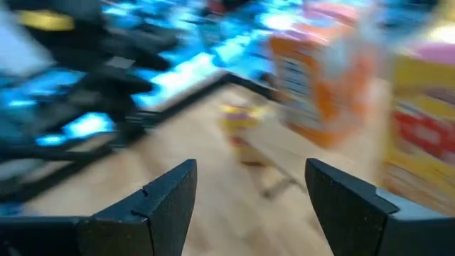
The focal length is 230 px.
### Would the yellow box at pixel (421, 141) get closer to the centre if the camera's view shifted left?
No.

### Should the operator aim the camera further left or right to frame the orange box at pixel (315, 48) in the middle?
Right.

